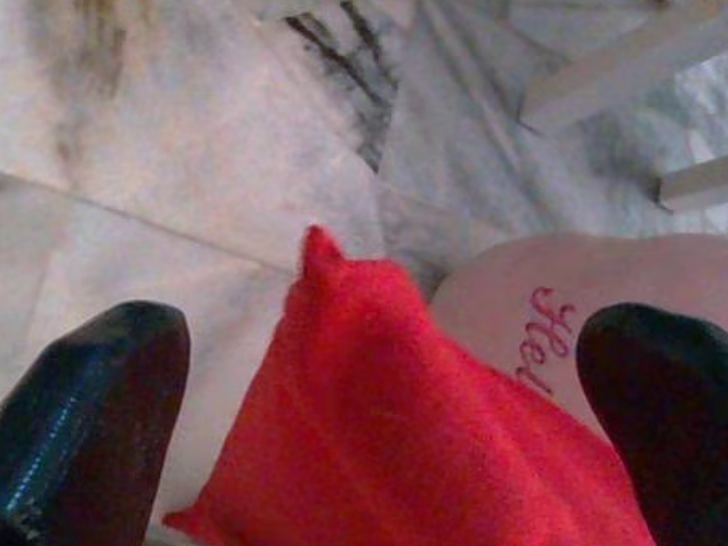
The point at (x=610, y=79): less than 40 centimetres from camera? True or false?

False

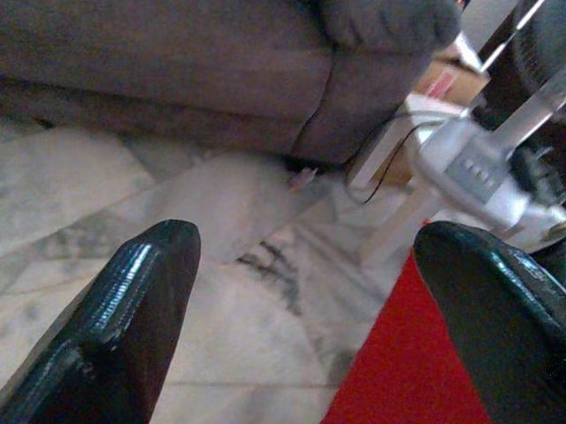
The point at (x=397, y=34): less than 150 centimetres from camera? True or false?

True

